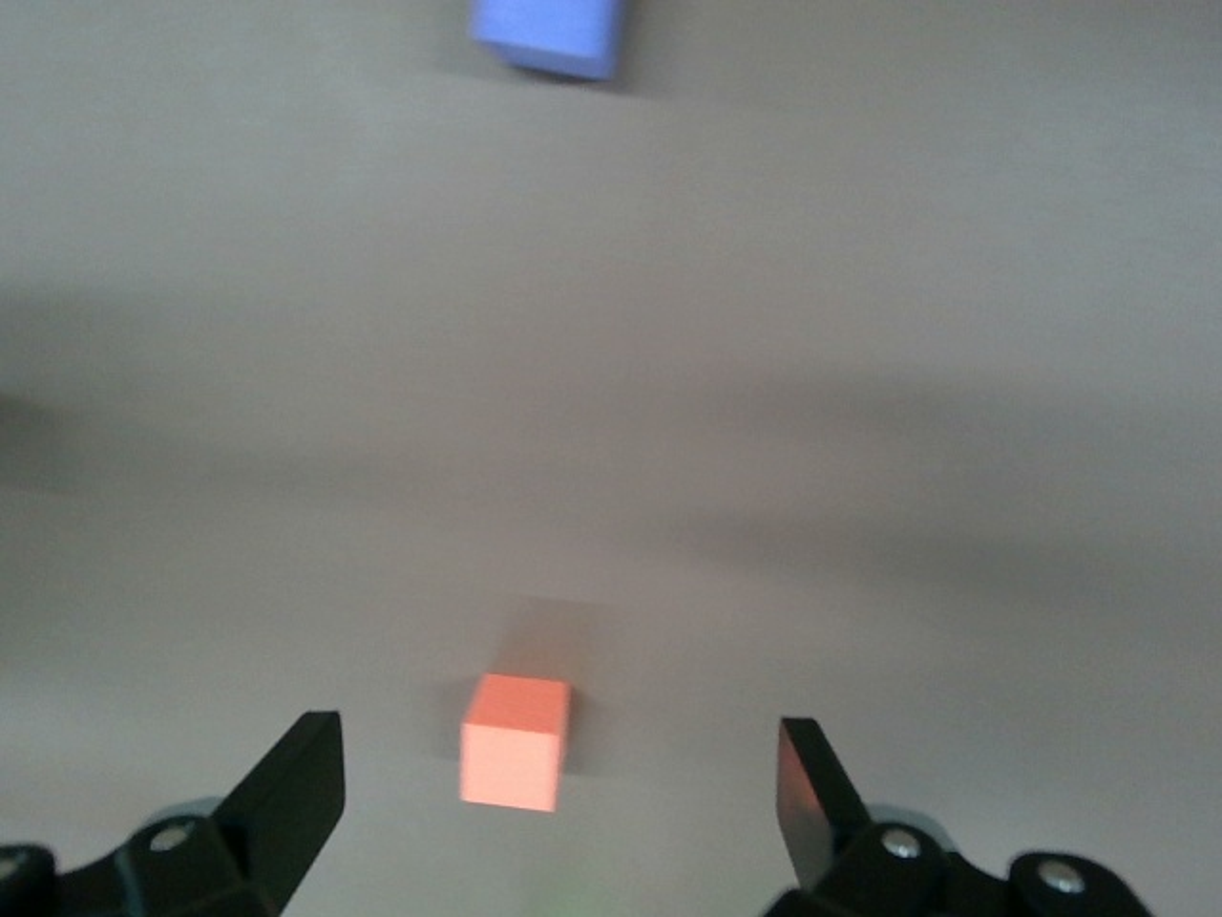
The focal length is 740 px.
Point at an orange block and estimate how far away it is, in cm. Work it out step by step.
Location: (516, 726)
Edge pixels: (506, 804), (520, 677)
Size in pixels = √((520 − 506)² + (804 − 677)²) = 128 px
Real size ≈ 8.3 cm
Distance = focal length × real size ÷ size in pixels = 740 × 8.3 ÷ 128 = 48.0 cm
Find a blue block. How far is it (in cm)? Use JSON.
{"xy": [558, 37], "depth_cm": 34.4}
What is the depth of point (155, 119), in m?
0.42
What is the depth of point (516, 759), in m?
0.49
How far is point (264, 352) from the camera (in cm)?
46.4
